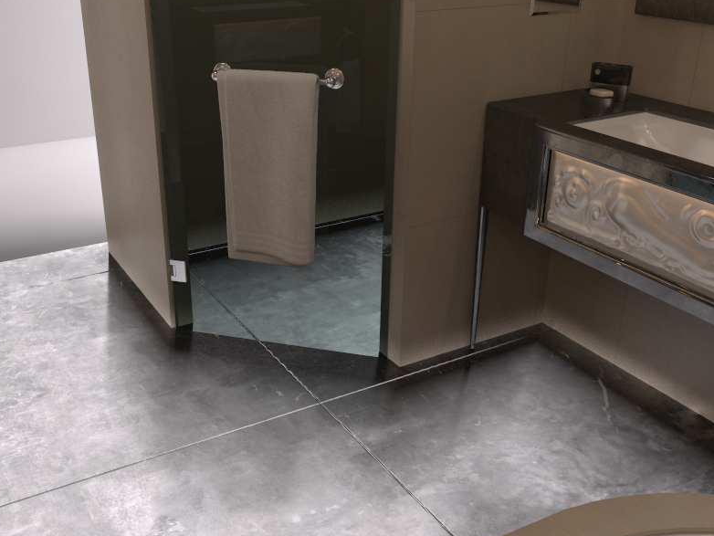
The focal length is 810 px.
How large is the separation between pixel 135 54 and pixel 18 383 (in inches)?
44.5

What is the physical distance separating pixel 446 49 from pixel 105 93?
4.62ft

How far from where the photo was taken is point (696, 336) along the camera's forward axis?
244cm

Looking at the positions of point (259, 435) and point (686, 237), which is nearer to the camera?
point (686, 237)

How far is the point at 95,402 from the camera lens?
246cm

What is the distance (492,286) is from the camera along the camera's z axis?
9.15 ft

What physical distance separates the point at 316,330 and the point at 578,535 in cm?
402

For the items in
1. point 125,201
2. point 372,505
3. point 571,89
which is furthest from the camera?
point 125,201

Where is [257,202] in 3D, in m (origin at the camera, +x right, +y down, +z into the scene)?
(-0.31, -0.21, 2.53)

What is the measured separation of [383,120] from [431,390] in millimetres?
3205

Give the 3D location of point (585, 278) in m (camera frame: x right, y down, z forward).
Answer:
(0.77, 0.03, 2.77)

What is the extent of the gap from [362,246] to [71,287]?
2.53 metres

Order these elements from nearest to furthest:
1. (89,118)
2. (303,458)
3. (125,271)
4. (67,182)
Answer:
(303,458)
(125,271)
(67,182)
(89,118)

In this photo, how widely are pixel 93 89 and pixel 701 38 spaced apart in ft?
7.21

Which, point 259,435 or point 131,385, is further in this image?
point 131,385

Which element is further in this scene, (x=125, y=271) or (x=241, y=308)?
(x=241, y=308)

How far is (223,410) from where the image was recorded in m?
2.44

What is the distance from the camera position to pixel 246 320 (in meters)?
5.42

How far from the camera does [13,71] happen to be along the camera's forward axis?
484cm

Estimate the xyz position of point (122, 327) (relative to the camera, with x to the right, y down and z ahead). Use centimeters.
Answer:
(-85, 21, 290)

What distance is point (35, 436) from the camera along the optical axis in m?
2.30

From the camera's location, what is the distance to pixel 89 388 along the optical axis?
8.31ft

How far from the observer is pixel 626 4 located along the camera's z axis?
2.56 metres
